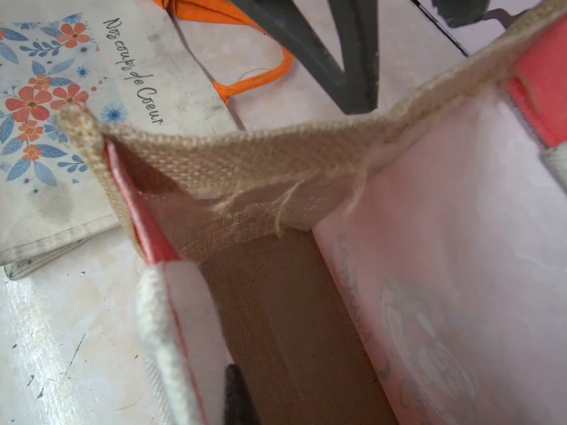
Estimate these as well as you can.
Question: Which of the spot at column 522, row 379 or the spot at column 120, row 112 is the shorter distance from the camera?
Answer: spot at column 522, row 379

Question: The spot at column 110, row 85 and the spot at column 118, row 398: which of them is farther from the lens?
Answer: spot at column 110, row 85

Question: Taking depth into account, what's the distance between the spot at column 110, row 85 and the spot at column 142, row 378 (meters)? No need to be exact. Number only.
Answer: 0.30

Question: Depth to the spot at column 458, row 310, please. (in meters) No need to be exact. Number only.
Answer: 0.20

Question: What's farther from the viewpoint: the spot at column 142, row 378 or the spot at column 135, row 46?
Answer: spot at column 135, row 46

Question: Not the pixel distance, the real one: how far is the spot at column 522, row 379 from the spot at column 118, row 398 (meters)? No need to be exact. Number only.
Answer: 0.27

